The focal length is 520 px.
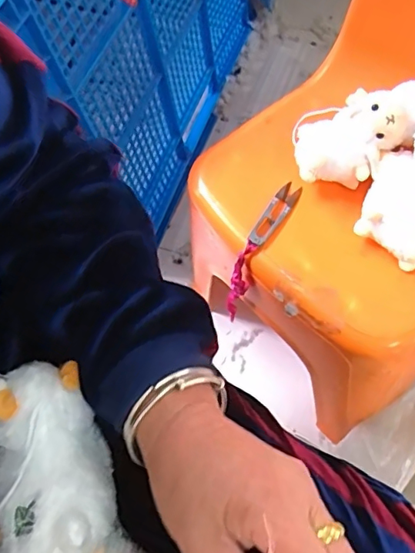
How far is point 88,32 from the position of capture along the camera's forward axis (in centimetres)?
58.9

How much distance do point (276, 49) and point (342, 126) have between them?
1.982 ft

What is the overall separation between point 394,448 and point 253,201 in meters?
0.34

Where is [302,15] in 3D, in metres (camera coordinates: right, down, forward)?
(0.241, -0.653, 1.240)

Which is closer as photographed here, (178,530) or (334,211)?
(178,530)

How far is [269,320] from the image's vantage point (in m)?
0.59

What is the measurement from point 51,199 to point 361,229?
0.31 m

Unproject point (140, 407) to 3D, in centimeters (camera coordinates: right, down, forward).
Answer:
(-3.7, 7.6, 31.2)

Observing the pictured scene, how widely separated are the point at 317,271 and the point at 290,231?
0.06 metres

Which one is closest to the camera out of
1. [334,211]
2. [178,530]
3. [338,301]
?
[178,530]

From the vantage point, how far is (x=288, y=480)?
0.856 ft

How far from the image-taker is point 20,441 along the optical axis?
0.32 meters

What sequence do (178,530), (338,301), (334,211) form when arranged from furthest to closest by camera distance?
(334,211) > (338,301) > (178,530)

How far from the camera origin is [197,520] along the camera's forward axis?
269 millimetres

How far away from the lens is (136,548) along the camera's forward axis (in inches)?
13.82

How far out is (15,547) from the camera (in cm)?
29.7

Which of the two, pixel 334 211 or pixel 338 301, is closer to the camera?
pixel 338 301

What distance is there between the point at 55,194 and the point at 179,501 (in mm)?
201

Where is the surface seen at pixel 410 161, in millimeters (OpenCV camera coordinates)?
(217, -123, 521)

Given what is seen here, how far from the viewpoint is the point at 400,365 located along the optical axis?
0.51 metres

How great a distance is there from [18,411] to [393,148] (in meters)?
0.43

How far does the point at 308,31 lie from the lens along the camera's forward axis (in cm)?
105.1
